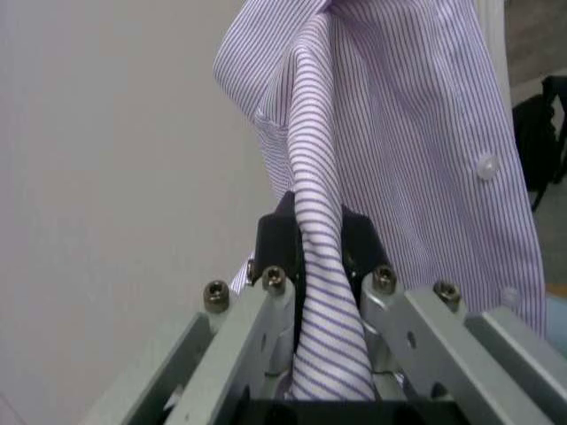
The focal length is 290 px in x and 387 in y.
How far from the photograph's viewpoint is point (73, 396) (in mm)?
387

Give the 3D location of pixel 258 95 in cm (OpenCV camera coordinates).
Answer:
(-1.4, -5.4, 17.5)

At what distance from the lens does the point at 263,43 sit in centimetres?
17.1

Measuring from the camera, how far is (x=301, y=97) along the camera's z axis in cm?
13.4

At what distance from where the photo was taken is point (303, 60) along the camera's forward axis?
5.50 inches

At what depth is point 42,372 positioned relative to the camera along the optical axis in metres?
0.36

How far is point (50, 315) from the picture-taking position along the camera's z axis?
0.37 m

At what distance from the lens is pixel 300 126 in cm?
12.8

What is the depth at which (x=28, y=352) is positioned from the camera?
35.3 cm

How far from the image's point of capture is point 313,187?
11.6 centimetres
